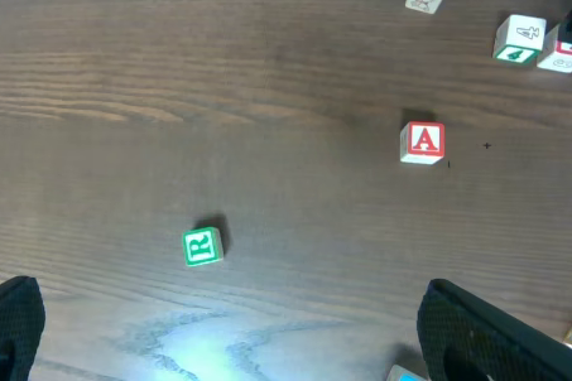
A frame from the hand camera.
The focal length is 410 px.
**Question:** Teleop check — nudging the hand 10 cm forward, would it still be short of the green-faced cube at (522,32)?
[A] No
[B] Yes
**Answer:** B

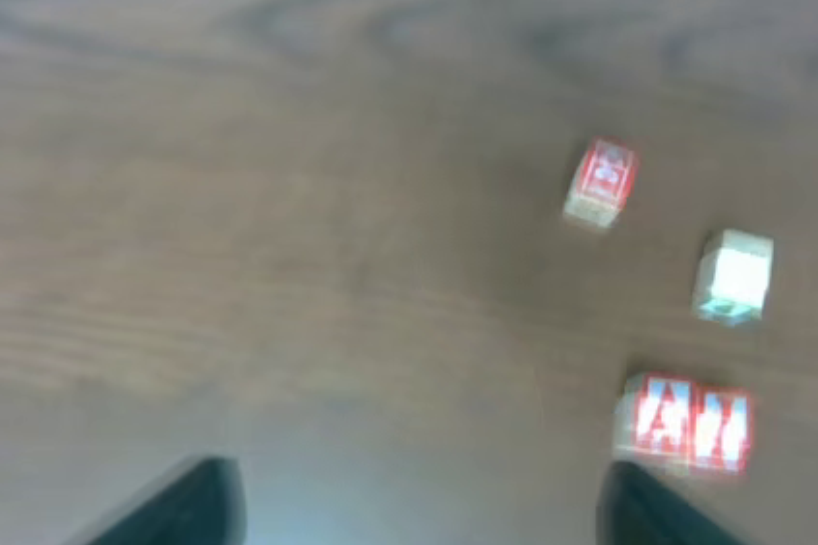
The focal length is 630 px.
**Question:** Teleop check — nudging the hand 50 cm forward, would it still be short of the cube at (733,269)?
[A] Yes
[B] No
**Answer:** B

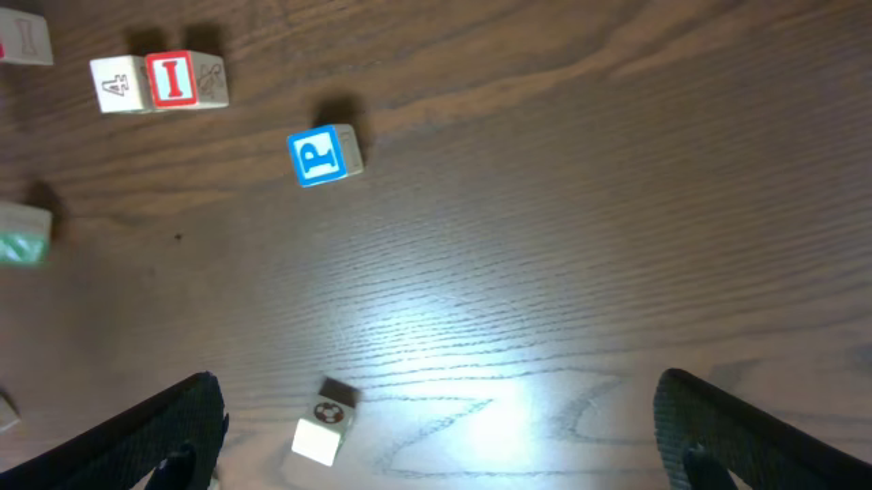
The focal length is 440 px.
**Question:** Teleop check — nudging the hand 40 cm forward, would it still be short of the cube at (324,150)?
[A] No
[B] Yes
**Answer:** A

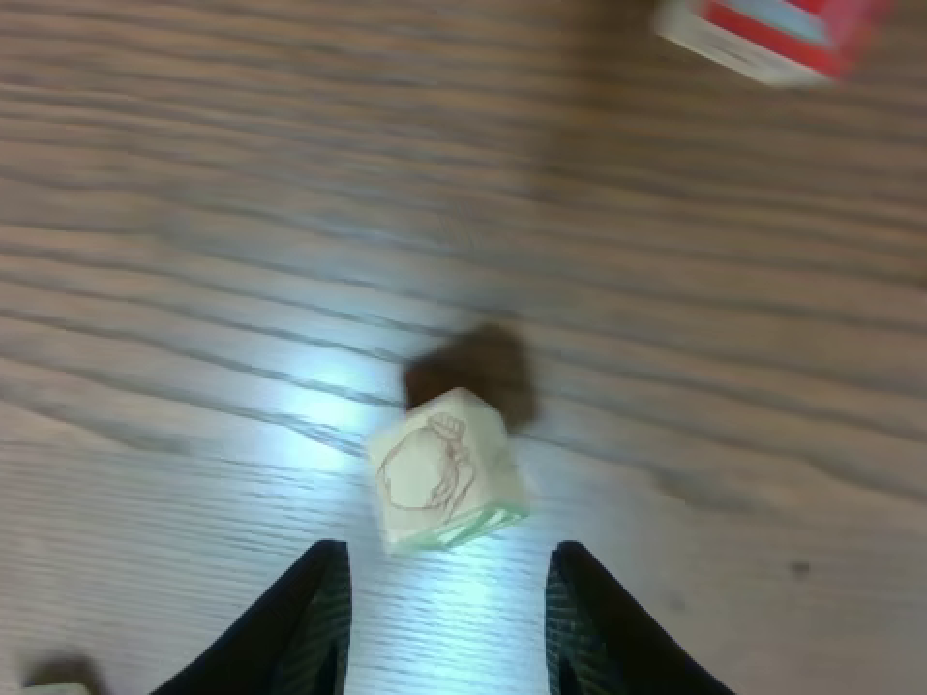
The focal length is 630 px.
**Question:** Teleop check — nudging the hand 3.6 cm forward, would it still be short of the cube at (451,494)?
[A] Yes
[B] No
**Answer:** A

